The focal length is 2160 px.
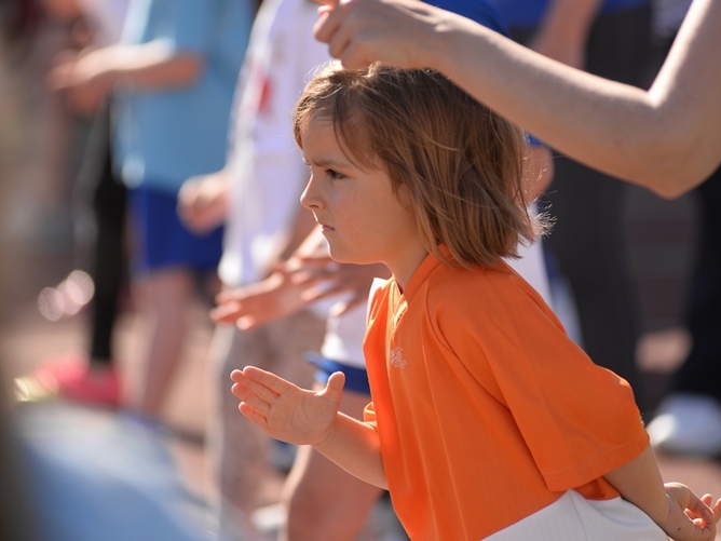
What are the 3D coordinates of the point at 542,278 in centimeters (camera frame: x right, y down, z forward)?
(36, 2, 428)

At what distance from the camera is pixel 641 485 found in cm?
325

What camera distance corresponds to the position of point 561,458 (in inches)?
122

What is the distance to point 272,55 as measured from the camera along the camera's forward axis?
5550mm

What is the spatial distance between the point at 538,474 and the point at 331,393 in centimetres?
42

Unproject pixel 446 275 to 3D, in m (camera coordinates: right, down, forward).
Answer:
(0.13, 0.01, 3.32)

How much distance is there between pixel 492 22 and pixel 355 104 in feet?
2.00

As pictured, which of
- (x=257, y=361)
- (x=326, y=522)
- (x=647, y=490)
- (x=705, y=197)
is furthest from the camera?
(x=705, y=197)

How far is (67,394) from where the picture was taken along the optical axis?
9.78m

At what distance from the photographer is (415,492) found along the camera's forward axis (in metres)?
3.53

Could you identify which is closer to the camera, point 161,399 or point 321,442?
point 321,442

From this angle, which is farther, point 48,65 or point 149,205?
point 48,65

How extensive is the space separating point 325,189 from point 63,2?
889 centimetres

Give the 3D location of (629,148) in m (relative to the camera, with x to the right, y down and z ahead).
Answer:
(0.39, -0.18, 3.11)

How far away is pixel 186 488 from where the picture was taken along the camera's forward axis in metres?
2.20

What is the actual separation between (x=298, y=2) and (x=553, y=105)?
2.44 metres

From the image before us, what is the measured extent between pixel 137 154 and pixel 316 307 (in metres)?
2.93

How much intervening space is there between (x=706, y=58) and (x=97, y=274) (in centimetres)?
716

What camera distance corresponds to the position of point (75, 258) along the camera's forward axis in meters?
17.9

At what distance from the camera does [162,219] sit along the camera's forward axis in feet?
26.7

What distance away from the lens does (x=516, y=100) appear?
10.2ft

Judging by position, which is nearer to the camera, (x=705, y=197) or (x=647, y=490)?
(x=647, y=490)

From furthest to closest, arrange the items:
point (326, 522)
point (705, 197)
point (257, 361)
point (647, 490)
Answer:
point (705, 197) > point (257, 361) > point (326, 522) > point (647, 490)
